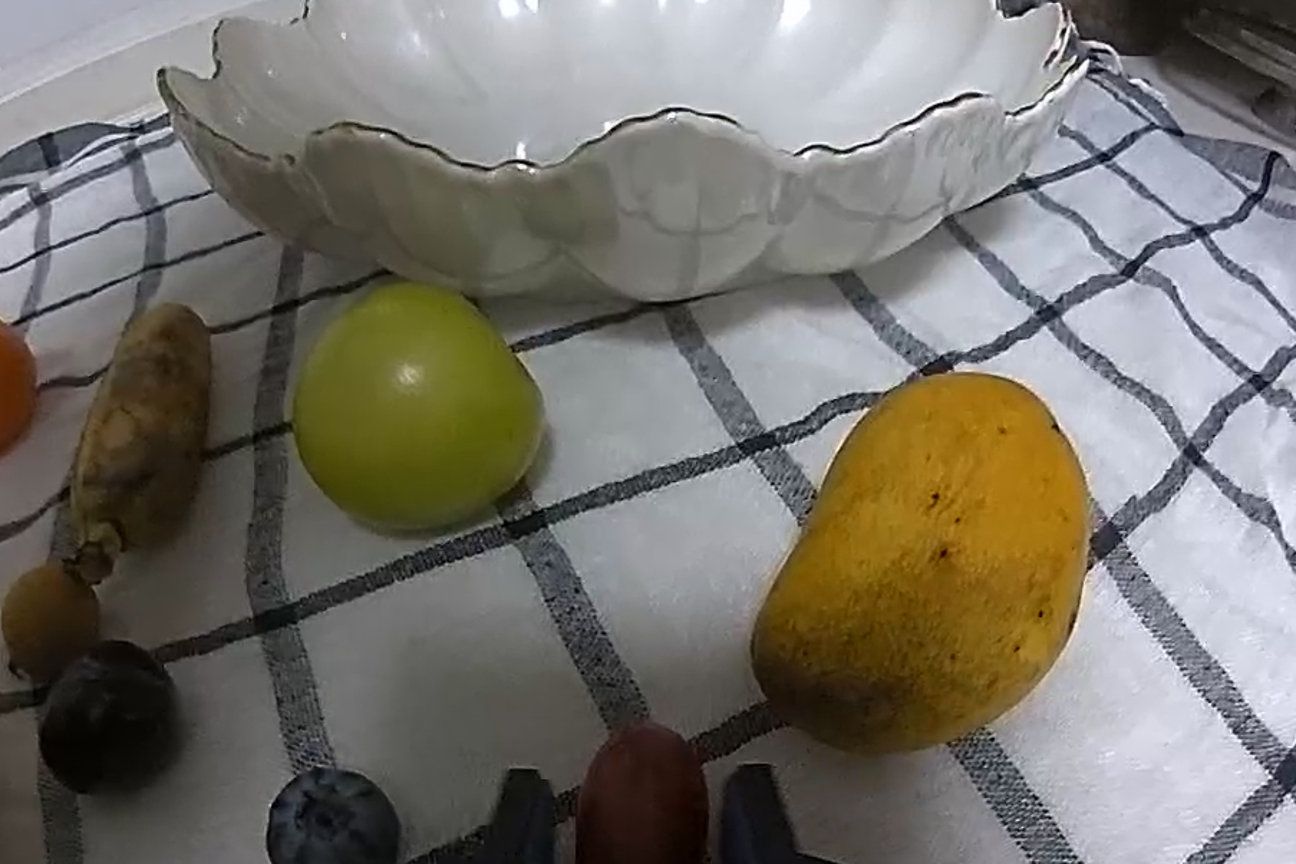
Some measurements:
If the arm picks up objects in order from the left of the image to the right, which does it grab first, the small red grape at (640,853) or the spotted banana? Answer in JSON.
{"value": "the spotted banana"}
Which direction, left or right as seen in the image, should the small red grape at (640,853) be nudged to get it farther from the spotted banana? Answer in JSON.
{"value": "right"}
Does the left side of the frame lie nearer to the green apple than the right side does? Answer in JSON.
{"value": "yes"}
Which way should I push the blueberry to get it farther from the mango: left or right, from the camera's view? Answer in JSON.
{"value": "left"}
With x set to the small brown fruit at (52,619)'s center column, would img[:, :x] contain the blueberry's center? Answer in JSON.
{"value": "no"}
